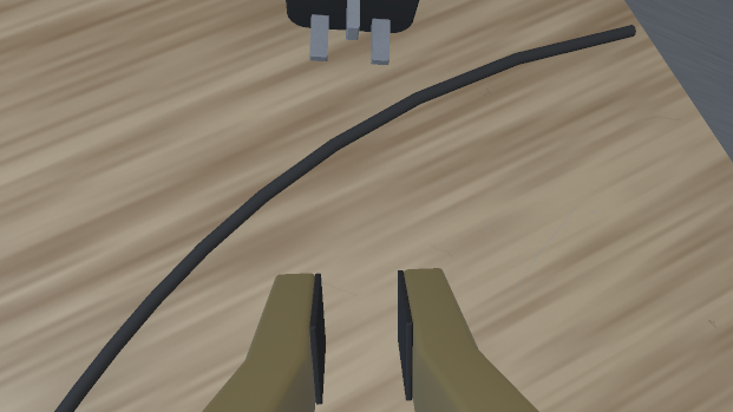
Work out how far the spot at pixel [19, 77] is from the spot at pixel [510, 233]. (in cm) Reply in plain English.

The distance is about 18.0 cm.

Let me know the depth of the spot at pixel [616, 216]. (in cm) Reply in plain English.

Somewhere near 19.1 cm.

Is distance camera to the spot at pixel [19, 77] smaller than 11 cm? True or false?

False

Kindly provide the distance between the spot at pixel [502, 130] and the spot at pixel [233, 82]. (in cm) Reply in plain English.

About 10.0 cm apart.

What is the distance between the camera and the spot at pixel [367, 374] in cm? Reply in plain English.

It's 16.9 cm away.

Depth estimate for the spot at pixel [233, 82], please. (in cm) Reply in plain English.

Maybe 19.0 cm.

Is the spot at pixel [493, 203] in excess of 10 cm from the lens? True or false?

True

